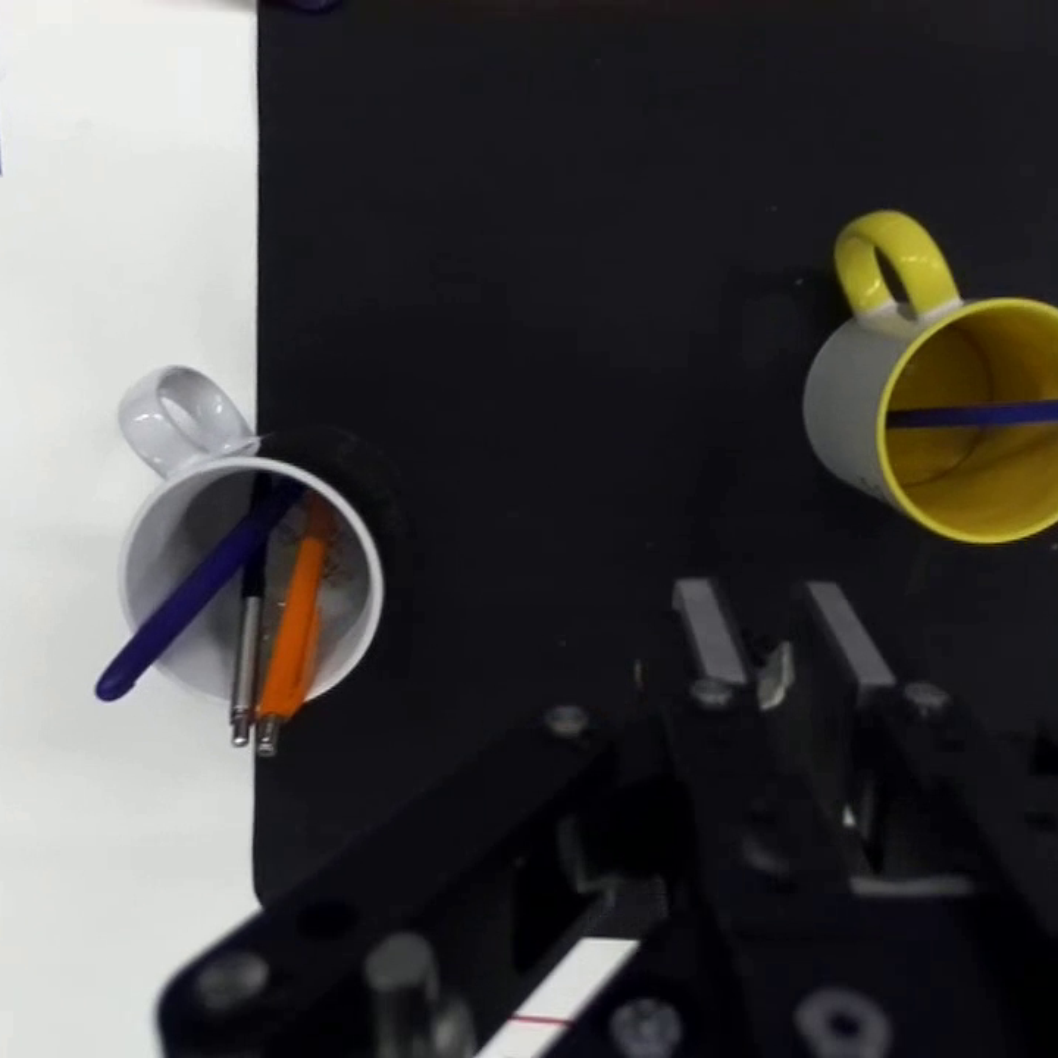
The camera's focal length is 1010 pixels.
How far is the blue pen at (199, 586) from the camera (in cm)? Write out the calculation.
Physical span ≈ 10.9 cm
Opposite edges: (97, 697), (298, 482)
Apparent span = √((298 − 97)² + (697 − 482)²) = 294 px
Depth = focal length × physical span / apparent span = 1010 × 10.9 / 294 = 37.4 cm
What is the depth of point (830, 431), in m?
0.40
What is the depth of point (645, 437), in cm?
43.1
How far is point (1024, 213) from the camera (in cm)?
41.7
